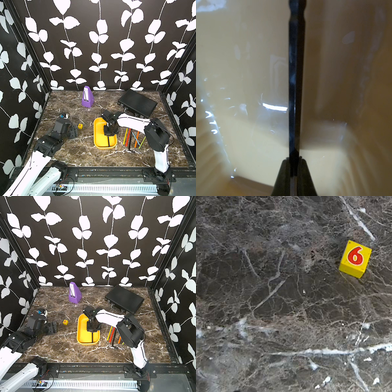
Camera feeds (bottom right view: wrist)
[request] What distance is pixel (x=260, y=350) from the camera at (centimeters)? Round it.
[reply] 29 cm
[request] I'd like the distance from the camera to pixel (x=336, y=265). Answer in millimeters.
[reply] 303 mm
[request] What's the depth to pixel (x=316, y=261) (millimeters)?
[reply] 307 mm
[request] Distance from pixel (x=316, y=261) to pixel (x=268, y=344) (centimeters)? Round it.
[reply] 10 cm
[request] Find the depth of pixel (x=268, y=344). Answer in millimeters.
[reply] 293 mm
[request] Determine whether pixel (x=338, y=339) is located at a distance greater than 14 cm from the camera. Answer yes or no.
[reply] Yes
